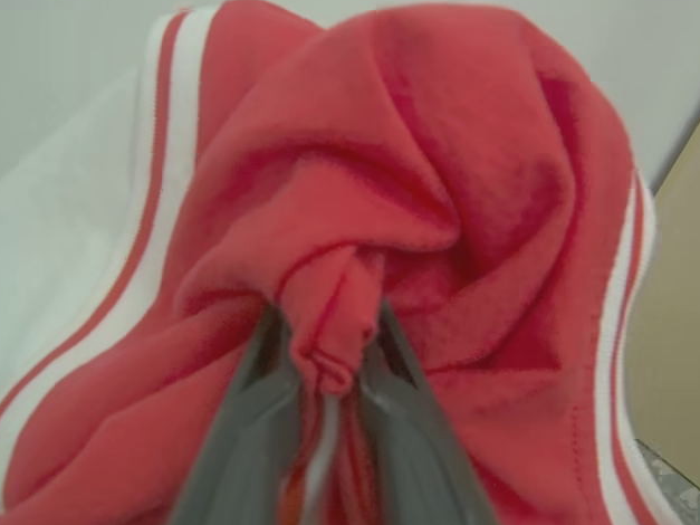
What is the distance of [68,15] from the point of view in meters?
0.400

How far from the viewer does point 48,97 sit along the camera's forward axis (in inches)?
16.26

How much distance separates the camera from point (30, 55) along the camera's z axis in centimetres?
39.3

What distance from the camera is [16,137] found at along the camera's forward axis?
1.344ft

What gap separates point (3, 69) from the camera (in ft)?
1.264

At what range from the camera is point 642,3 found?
0.798 m
